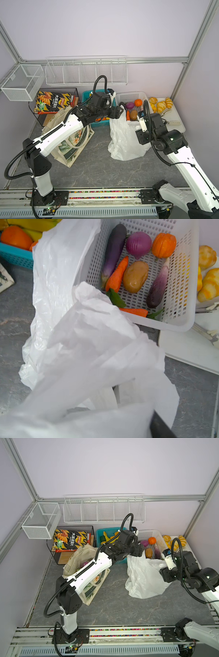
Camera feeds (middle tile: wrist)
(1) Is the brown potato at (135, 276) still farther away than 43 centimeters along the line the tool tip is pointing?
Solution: no
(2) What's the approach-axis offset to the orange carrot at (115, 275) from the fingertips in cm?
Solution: Around 34.9 centimeters forward.
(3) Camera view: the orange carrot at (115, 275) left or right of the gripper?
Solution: Right for the orange carrot at (115, 275).
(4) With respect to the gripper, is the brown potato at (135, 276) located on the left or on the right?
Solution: Right for the brown potato at (135, 276).
